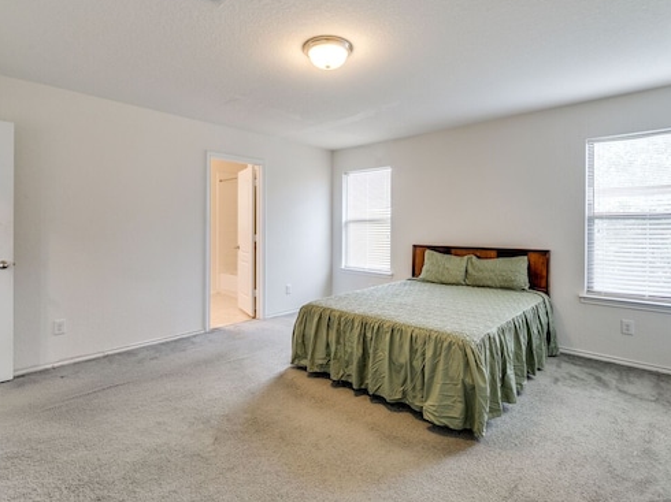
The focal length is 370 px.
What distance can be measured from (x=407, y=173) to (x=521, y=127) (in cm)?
143

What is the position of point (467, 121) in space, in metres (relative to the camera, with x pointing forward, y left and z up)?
(4.07, -1.47, 1.46)

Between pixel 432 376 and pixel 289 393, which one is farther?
pixel 289 393

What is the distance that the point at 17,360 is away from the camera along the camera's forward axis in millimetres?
3067

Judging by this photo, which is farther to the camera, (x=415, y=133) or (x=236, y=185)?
(x=236, y=185)

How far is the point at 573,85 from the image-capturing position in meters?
3.03

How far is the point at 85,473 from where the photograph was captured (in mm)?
1902

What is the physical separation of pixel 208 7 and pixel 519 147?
3.25 metres

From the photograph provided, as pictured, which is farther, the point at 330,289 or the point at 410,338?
the point at 330,289

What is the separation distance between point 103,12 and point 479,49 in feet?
7.50

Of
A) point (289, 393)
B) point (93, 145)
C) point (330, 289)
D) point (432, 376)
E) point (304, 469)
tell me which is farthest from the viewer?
point (330, 289)

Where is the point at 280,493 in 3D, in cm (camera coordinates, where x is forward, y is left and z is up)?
(179, 26, -111)

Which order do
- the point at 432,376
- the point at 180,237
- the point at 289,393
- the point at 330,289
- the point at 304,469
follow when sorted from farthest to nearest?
the point at 330,289, the point at 180,237, the point at 289,393, the point at 432,376, the point at 304,469

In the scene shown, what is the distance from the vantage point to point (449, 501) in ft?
5.72

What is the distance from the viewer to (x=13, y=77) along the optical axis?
2.91m

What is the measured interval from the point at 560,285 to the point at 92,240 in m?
4.46

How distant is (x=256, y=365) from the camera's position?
333 centimetres

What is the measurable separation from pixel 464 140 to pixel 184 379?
3770 millimetres

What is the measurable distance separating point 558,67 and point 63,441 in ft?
13.2

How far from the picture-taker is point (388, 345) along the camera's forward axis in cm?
259

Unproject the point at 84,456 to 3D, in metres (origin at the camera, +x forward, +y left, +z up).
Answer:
(2.04, 1.33, -1.08)

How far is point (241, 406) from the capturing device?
2.60 m

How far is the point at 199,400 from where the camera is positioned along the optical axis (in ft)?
8.84
